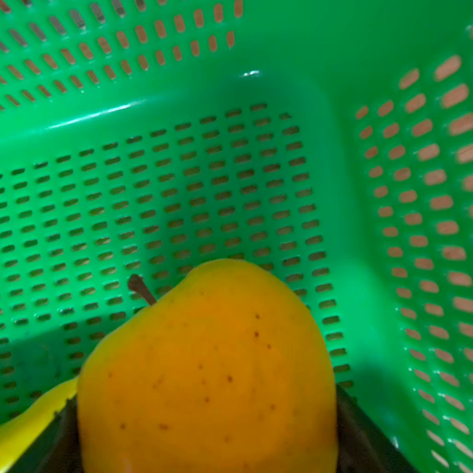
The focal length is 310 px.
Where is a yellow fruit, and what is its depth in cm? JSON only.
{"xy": [207, 386], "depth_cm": 7.2}
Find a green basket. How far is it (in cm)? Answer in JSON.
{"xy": [389, 127], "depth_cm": 11.1}
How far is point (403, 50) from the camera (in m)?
0.10
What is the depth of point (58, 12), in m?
0.10
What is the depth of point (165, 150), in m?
0.14
